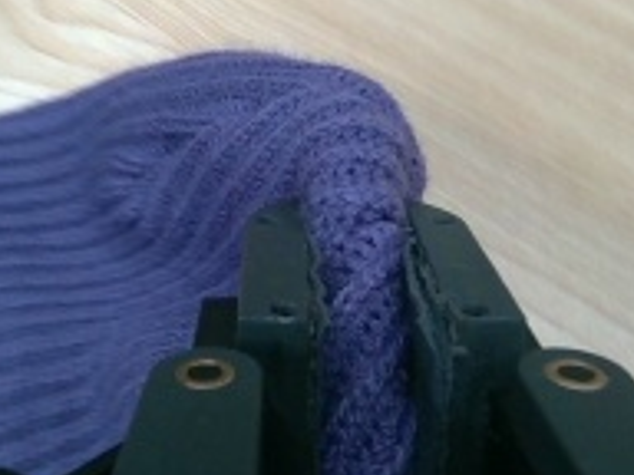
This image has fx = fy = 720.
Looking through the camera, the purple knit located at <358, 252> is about 3.8 inches away.
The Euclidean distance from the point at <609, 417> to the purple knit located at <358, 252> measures 1.6 inches.
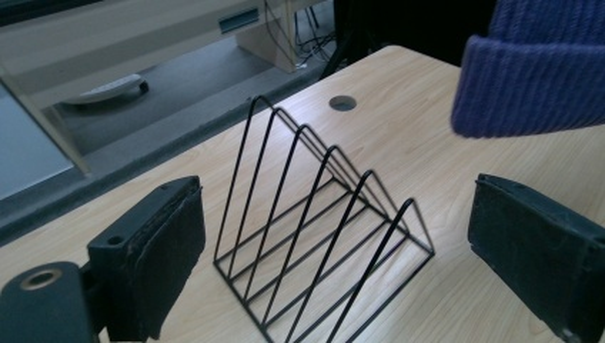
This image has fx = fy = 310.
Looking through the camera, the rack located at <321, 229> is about 14.8 inches away.
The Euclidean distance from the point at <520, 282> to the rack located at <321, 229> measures 12.0 inches.
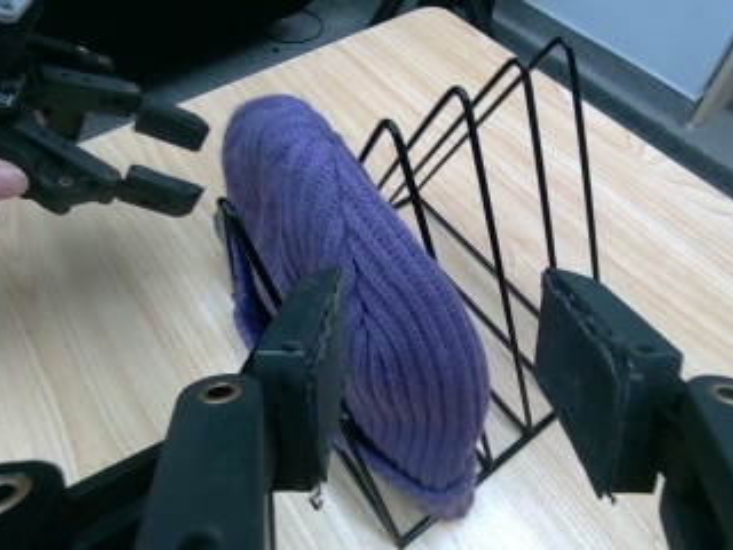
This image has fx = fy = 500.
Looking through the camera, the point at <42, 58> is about 11.0 inches away.
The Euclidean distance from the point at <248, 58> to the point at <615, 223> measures 57.3 inches.
